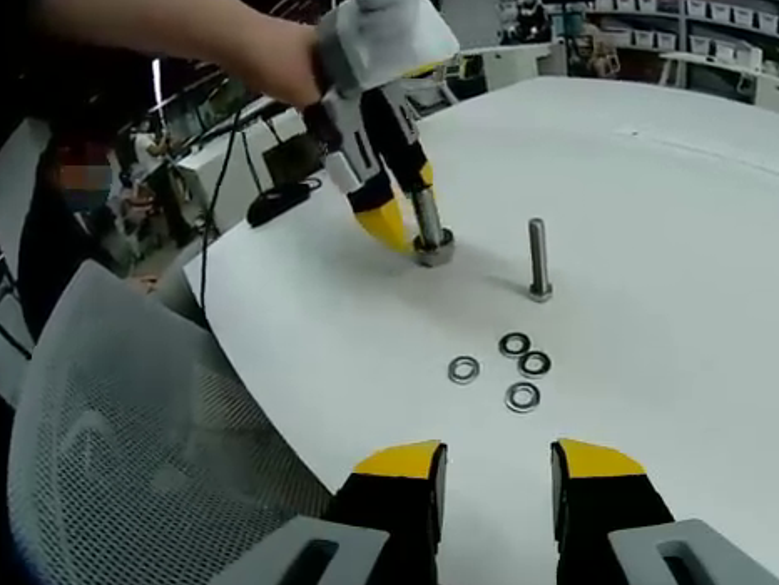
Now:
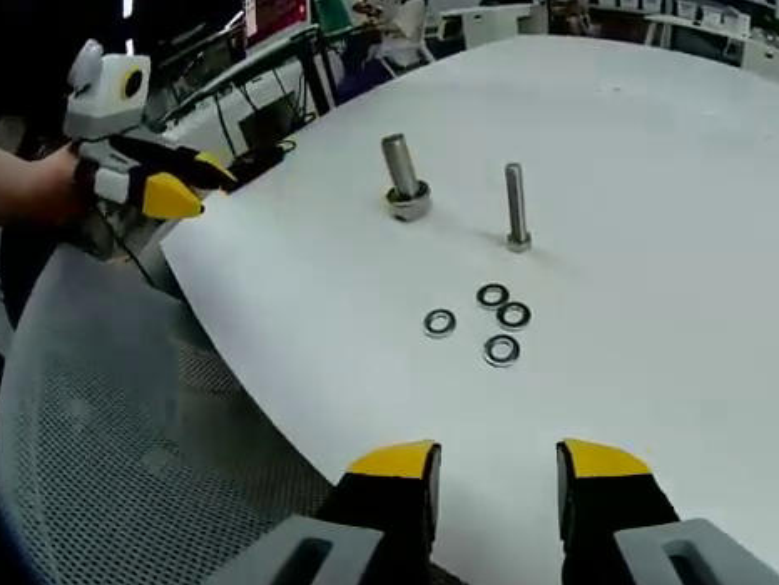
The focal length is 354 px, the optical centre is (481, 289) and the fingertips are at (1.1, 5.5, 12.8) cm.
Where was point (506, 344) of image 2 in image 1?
[527, 391]
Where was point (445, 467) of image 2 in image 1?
[452, 478]
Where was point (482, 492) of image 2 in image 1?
[489, 515]
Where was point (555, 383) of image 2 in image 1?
[573, 428]
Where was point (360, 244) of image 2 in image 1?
[386, 289]
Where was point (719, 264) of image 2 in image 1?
[732, 309]
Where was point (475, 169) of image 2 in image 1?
[499, 215]
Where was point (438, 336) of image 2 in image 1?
[462, 383]
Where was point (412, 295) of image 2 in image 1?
[435, 342]
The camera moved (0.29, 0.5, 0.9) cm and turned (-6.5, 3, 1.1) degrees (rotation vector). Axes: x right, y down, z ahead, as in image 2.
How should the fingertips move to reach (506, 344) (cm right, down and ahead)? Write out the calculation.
Match in image 1: (527, 391)
Lens distortion: small
Without the rotation = (527, 391) rotated by (6.5, -3, -1.1) degrees = (509, 348)
Disparity in y = 348 - 344 = 4 px, too small to triangulate
Depth by eye ≈ 19.1 cm
Right of the camera = (x - centre x) × depth / focal length = (506 - 481) × 19.1 / 354 = 1.3 cm
Down from the camera = (y - centre y) × depth / focal length = (344 - 289) × 19.1 / 354 = 3.0 cm
Offset = (right, down, depth) - fingertips = (1.3, 3.0, 19.1) - (1.1, 5.5, 12.8) = (0.2, -2.5, 6.3) cm
Would the fingertips close on that exact spot? no
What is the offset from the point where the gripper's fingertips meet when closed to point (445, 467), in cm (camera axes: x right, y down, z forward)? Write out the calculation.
Match in image 1: (452, 478)
Lens distortion: too large to triangulate
Depth by eye ≈ 14.9 cm
Right of the camera ≈ -1.7 cm
Down from the camera ≈ 8.2 cm
Offset = (right, down, depth) - fingertips = (-1.7, 8.2, 14.9) - (1.1, 5.5, 12.8) = (-2.8, 2.7, 2.1) cm
Would the fingertips close on that exact spot? no
